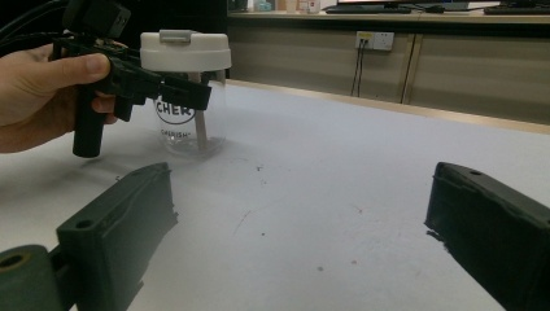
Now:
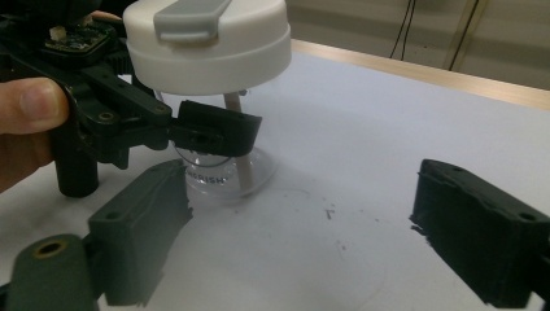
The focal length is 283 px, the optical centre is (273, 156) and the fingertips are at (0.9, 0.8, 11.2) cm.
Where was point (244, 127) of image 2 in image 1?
[201, 90]
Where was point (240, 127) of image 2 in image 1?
[199, 89]
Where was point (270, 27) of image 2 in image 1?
[217, 42]
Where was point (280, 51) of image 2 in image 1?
[223, 55]
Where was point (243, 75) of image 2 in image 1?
[201, 64]
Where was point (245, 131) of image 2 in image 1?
[202, 92]
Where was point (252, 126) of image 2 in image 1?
[206, 90]
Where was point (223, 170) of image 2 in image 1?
[187, 126]
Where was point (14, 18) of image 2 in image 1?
[76, 35]
